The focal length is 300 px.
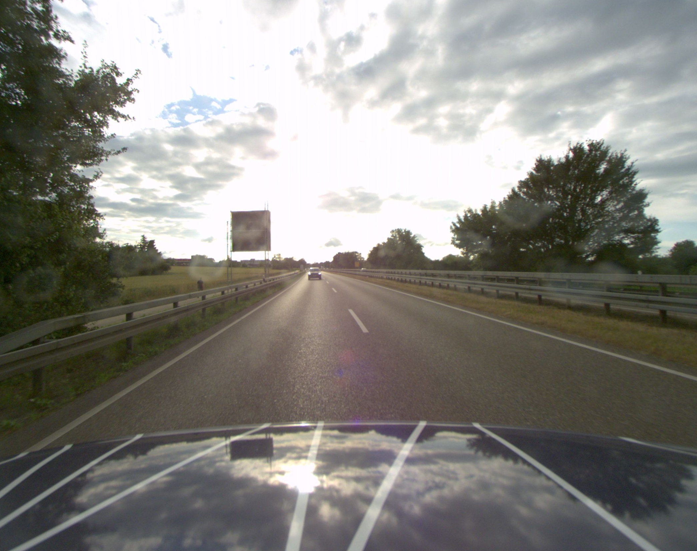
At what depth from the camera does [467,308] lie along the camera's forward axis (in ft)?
36.2

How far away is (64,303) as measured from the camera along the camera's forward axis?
6194 mm

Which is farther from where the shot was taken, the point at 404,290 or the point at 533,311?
the point at 404,290

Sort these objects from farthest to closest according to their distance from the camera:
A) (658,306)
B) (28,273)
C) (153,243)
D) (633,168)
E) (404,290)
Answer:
1. (153,243)
2. (633,168)
3. (404,290)
4. (658,306)
5. (28,273)

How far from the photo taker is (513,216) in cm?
3044

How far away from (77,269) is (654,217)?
117 feet

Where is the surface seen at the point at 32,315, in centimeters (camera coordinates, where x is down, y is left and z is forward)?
(82, 655, 563)

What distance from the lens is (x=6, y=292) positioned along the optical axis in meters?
5.10

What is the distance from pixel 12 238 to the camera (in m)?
4.60

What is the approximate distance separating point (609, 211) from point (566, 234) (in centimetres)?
290

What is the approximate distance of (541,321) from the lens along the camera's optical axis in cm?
865

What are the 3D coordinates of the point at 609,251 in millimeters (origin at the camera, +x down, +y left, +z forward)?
(-1775, -19209, 24489)

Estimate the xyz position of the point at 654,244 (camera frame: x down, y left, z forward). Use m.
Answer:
(-2.22, -21.84, 24.01)

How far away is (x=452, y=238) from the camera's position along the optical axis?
3987 cm

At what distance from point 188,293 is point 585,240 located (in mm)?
35780

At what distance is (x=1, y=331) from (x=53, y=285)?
4.94 ft

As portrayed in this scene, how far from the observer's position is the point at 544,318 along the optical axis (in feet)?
30.4

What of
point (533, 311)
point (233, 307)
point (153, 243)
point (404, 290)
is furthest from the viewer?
point (153, 243)

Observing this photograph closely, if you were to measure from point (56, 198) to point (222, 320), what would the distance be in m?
5.26

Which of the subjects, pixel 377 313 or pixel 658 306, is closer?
pixel 658 306

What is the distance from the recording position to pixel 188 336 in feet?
26.2

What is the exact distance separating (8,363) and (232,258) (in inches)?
934
